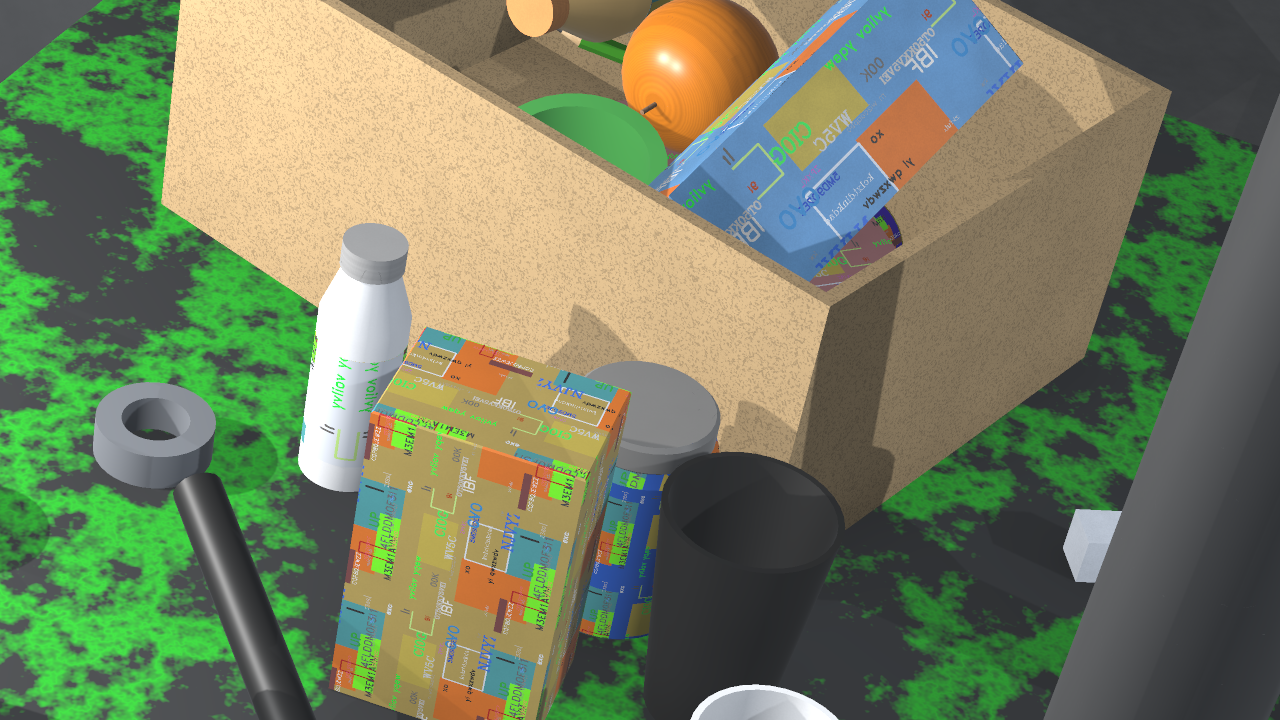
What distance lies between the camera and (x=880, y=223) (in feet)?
5.162

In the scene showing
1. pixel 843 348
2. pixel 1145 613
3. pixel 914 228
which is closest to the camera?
pixel 1145 613

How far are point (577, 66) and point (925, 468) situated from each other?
38.4cm

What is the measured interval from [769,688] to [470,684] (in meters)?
0.132

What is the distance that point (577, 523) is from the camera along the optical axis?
120.3 centimetres

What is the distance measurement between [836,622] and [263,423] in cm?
29.2

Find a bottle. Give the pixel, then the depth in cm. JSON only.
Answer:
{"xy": [354, 353], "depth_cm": 135.2}

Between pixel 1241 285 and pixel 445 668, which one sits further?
pixel 445 668

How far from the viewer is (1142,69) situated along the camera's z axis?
359.7cm

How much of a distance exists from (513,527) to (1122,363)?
1.646ft

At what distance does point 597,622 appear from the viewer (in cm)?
133.7

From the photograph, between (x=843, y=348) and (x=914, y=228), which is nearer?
(x=843, y=348)

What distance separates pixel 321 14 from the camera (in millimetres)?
1427

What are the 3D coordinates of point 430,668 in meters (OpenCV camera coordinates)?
(-0.090, 0.132, 1.269)

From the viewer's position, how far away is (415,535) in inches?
48.45

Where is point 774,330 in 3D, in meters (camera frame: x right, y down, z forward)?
(0.060, -0.013, 1.319)

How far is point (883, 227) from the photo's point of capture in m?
1.574

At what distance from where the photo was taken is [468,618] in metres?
1.247
